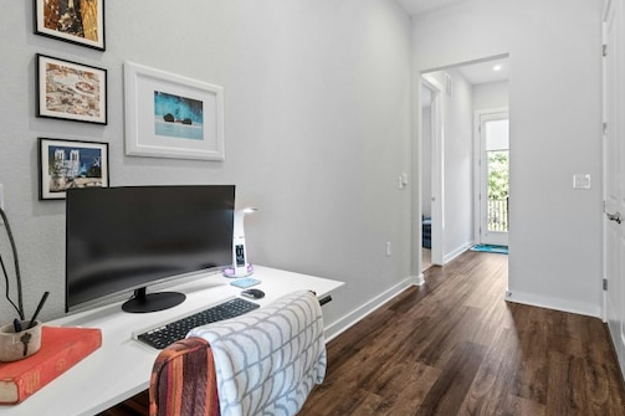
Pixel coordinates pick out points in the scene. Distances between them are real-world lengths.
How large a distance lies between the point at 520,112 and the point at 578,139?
54 cm

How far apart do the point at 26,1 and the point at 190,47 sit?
619 mm

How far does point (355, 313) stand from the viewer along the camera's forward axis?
9.33ft

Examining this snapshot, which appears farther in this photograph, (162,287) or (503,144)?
(503,144)

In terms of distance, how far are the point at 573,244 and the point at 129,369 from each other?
3442 millimetres

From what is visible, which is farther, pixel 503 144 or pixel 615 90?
pixel 503 144

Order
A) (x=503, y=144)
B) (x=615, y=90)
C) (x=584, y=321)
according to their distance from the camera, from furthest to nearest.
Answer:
(x=503, y=144), (x=584, y=321), (x=615, y=90)

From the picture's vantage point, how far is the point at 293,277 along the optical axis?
1691mm

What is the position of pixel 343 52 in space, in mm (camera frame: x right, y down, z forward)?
(253, -1255, 2648)

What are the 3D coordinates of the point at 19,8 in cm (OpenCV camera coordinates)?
(-98, -67, 112)

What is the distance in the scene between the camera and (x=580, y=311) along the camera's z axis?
115 inches

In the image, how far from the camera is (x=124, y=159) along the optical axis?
1.43 metres

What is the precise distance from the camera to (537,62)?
299 centimetres

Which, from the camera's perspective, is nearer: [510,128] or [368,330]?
[368,330]

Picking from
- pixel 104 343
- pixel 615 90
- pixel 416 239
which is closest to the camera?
pixel 104 343

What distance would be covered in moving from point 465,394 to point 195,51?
2.31 meters

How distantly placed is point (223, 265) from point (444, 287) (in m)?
2.91

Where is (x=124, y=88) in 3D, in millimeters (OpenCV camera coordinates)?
(-775, -497, 1399)

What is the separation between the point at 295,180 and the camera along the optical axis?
225 centimetres

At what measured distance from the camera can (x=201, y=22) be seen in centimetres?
166

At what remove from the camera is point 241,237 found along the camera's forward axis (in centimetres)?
171

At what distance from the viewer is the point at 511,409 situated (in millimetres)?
1774

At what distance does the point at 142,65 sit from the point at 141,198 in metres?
0.60
